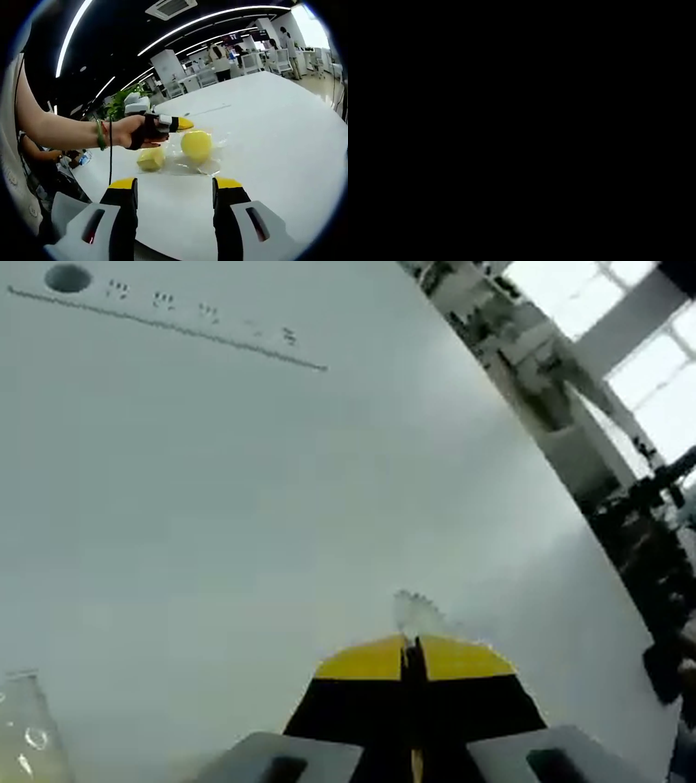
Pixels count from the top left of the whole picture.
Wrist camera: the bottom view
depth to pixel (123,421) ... 0.19 m
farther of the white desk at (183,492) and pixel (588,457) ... pixel (588,457)
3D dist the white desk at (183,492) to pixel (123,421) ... 0.06 m
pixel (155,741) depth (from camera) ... 0.13 m
